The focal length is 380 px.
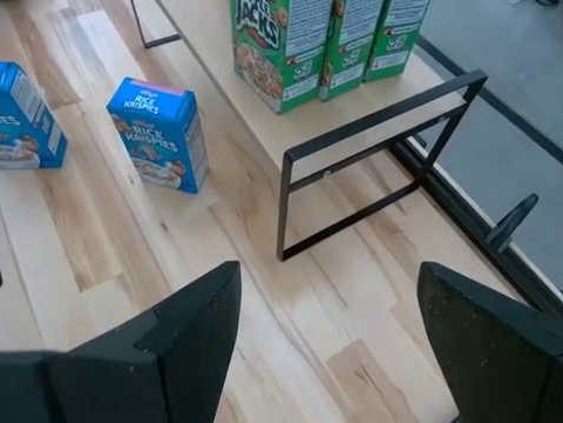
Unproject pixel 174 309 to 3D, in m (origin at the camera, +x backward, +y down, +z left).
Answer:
(-0.075, 0.019, 0.021)

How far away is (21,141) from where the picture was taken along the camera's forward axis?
42.1 centimetres

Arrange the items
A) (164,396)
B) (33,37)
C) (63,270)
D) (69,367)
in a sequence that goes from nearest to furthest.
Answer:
(69,367)
(164,396)
(63,270)
(33,37)

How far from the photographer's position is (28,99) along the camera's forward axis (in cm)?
39.6

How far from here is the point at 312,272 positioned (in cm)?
41.1

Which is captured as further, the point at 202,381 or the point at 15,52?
the point at 15,52

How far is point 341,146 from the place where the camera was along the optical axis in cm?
30.9

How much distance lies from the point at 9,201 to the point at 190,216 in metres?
0.205

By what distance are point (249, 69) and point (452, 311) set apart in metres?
0.291

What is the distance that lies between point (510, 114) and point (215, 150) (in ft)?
5.752

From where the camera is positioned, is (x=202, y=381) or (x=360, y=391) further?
(x=360, y=391)

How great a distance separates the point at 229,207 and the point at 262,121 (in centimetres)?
14.8

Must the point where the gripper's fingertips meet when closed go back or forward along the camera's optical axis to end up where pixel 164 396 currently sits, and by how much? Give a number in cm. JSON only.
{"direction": "back", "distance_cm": 4.7}

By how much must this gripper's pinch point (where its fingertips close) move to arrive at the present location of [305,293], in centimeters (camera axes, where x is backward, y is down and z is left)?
(-29.0, 6.6, -1.1)

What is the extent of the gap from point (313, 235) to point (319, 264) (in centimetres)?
3.5

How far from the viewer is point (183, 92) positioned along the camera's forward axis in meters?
0.366

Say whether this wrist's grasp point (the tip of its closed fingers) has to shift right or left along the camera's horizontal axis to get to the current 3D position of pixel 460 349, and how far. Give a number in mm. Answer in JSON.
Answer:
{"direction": "right", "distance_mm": 24}

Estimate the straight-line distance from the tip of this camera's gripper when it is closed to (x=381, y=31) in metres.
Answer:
0.265

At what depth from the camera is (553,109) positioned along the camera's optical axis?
1.776 meters

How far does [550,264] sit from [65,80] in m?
1.571

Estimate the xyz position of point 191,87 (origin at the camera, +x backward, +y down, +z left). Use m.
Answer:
(-0.545, -0.175, 0.126)

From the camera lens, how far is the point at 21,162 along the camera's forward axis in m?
0.449

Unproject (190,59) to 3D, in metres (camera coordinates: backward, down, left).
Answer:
(-0.575, -0.227, 0.135)

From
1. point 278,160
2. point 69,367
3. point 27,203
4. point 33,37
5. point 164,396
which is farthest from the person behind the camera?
point 33,37

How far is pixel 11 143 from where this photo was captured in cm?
42.2

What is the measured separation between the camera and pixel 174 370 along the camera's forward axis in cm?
6.5

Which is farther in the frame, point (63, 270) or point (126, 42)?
point (126, 42)
